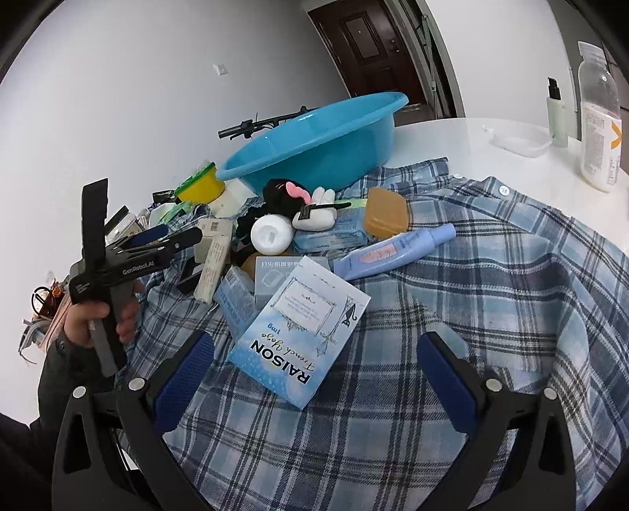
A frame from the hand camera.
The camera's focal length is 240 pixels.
Input: Which of these is closer to the viewer: the blue RAISON box seen at 303,330 or the orange soap box seen at 385,212?
Output: The blue RAISON box.
Input: Who is nearer to the camera, the plaid shirt seen at 472,315 or the blue tube seen at 393,252?
Output: The plaid shirt.
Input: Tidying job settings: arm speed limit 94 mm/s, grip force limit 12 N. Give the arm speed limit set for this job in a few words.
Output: 94 mm/s
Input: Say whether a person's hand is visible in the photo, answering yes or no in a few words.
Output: Yes, on the left
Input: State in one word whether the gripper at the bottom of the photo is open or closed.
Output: Open
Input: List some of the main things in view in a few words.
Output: Basin, plaid cloth, box, tube, bottles, door
